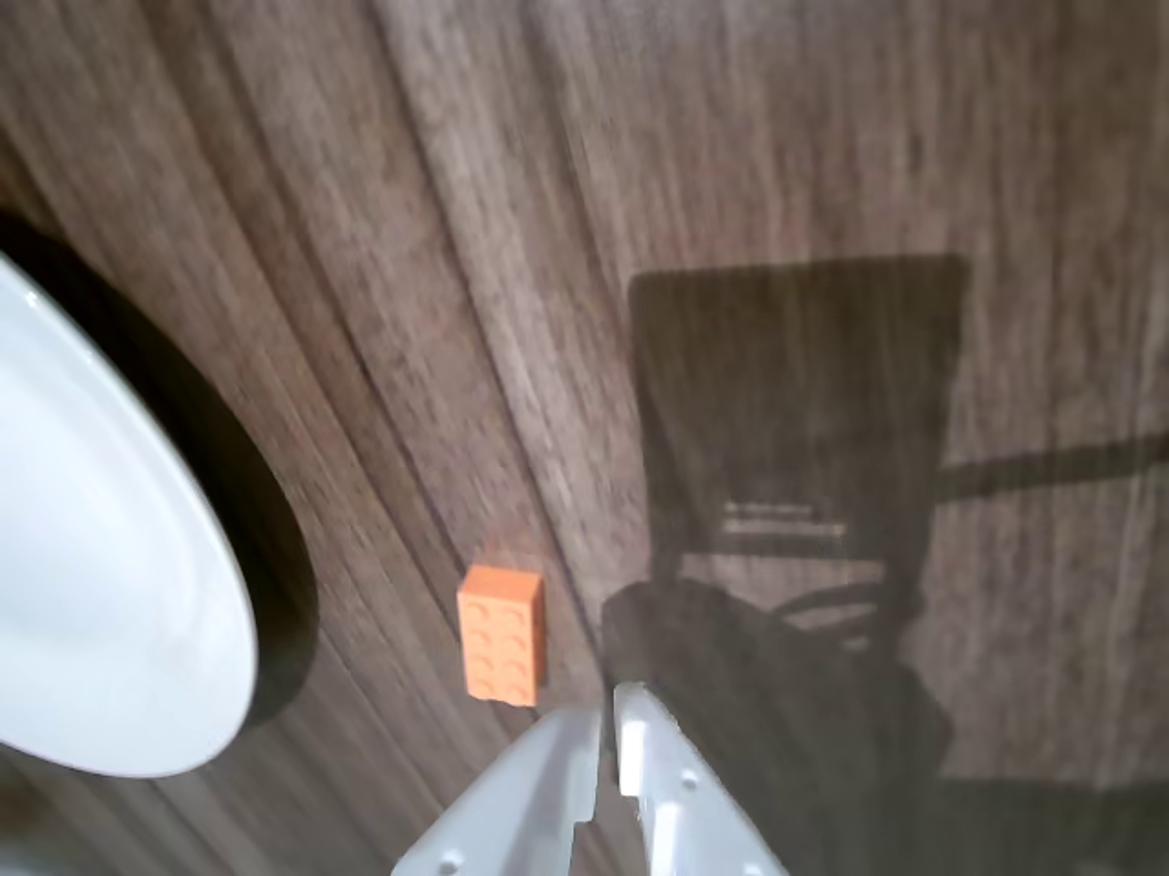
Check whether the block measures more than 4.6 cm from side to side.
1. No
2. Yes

1

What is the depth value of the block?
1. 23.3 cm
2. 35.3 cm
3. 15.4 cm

3

